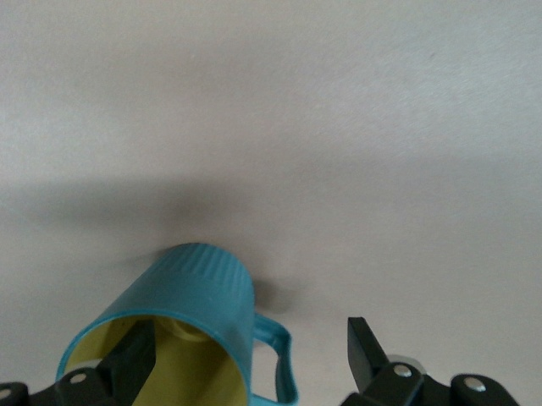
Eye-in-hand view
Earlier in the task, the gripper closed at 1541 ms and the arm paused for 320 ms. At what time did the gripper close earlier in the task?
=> The gripper closed at 1541 ms.
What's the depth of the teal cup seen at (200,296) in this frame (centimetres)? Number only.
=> 15.9
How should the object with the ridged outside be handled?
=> Grip it gently by the rim or handle, and turn it upright before putting anything in it.
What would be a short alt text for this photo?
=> Blue-and-yellow mug beside black gripper fingers
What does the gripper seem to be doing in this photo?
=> It seems to be grasping or releasing a cup, with one finger in front of or inside its opening.
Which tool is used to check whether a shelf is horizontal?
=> A spirit level
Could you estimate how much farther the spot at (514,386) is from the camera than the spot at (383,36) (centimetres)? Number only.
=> 4.8
